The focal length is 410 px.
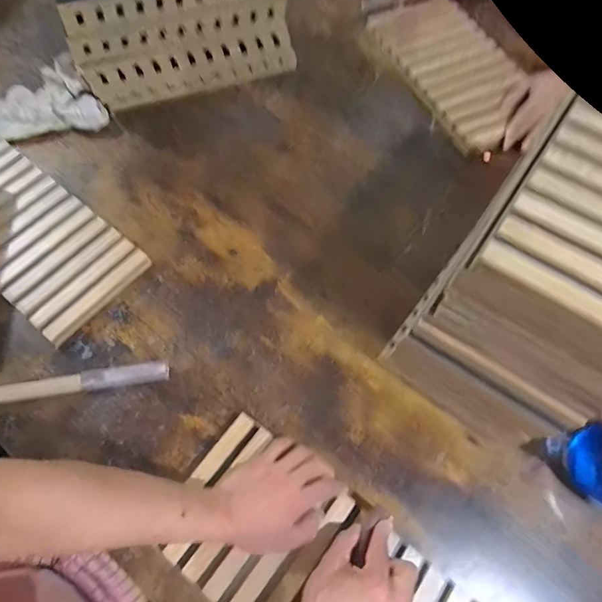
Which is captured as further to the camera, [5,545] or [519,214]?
[519,214]

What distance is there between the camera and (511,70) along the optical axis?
2.760 ft

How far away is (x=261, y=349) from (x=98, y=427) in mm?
245

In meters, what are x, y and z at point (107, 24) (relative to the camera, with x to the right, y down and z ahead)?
(-0.309, -0.435, 0.672)

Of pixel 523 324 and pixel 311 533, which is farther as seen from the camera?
pixel 311 533

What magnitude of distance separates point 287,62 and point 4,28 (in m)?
0.58

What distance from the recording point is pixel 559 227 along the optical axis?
366 millimetres

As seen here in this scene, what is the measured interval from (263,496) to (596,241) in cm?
39.7

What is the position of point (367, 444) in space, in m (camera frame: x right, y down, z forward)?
(0.086, 0.189, 0.528)

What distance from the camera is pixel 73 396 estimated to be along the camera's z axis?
1.706 feet

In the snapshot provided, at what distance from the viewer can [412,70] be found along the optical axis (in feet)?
2.80

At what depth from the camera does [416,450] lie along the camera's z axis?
1.746 feet

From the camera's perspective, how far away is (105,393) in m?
0.53

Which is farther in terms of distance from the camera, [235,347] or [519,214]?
[235,347]

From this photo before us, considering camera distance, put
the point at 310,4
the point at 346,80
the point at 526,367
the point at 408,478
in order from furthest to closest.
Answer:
the point at 310,4 > the point at 346,80 > the point at 408,478 > the point at 526,367

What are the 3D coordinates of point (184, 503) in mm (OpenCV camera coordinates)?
(-115, 200, 377)

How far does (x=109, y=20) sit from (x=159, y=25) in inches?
3.09

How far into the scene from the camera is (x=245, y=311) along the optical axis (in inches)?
24.20

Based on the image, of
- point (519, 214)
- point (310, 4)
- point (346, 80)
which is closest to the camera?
point (519, 214)

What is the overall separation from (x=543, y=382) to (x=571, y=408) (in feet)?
0.13

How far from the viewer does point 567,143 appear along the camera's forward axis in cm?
40.0

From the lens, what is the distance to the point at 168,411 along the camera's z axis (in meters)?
0.53

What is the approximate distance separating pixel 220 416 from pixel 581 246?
429 millimetres
